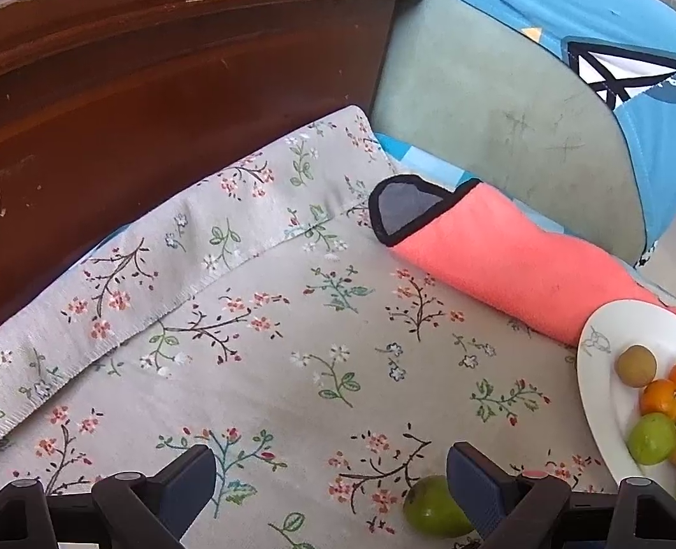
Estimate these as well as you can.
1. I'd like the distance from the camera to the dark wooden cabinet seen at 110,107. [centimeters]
21.5 cm or so.
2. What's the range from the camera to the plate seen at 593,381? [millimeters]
I'd estimate 254 mm.
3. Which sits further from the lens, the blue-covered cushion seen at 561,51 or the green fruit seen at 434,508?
The blue-covered cushion, by depth.
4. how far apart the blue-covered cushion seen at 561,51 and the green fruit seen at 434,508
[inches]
Somewhere around 14.9 in.
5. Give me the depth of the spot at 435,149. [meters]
0.480 m from the camera.
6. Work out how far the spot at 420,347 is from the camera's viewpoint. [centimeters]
Roughly 26.8 cm.
